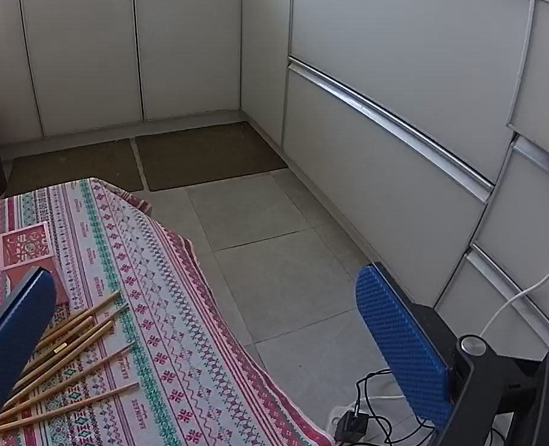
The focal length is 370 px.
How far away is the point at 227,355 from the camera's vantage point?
44.6cm

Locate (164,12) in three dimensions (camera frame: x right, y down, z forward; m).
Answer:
(-0.366, -0.732, 1.097)

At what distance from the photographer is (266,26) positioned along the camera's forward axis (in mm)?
1087

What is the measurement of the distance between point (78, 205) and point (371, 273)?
657 mm

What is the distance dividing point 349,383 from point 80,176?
1059 mm

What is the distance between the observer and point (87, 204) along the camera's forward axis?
63.9 centimetres

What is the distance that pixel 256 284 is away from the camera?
885 mm

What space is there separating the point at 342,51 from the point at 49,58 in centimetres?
97.5

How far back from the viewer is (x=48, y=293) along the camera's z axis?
0.10 m

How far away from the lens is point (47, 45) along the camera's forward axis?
0.97 meters

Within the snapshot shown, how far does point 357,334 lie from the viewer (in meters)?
0.79

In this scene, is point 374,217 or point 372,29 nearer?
point 372,29

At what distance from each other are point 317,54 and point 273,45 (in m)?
0.26

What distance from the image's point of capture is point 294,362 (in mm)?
731

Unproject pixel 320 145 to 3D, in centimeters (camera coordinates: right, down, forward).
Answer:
(12.8, -20.8, 99.7)

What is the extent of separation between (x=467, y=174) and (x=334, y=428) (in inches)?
19.35

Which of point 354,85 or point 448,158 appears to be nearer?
point 448,158

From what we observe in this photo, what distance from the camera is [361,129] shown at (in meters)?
0.81

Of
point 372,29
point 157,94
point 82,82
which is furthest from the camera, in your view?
point 157,94

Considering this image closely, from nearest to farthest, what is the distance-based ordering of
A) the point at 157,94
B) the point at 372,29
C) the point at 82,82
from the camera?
1. the point at 372,29
2. the point at 82,82
3. the point at 157,94

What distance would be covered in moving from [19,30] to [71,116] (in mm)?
390

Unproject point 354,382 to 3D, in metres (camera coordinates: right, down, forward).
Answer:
(0.174, 0.329, 0.701)
